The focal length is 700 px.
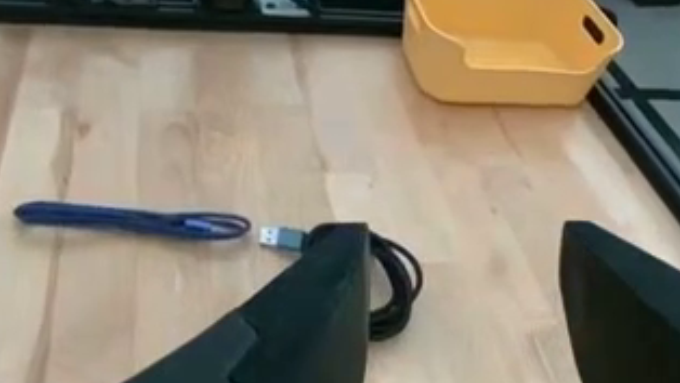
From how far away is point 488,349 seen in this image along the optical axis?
1.507 feet

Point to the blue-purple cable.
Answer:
(128, 221)

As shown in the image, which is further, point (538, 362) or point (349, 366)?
point (538, 362)

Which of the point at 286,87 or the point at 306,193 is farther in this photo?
the point at 286,87

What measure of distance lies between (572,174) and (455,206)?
0.128 meters

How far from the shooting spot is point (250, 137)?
1.897 feet

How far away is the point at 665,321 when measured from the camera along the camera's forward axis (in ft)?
0.232

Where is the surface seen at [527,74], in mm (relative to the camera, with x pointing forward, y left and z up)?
(637, -176, 109)

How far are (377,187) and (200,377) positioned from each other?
0.497 meters

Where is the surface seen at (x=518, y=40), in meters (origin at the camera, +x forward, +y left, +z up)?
(0.734, -0.194, 0.164)

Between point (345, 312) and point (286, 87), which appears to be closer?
point (345, 312)

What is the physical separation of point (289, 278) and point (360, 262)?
1.1 centimetres

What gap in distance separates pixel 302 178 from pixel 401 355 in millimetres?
167

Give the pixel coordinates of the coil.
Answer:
[382,275]

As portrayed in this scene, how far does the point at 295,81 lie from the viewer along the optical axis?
2.109 feet

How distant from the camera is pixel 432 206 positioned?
550mm

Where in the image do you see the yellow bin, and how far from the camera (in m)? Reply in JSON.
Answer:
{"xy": [507, 33], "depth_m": 0.731}

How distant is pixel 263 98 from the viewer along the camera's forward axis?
61.6cm

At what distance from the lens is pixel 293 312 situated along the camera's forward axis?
75 mm

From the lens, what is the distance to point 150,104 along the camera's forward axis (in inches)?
23.15
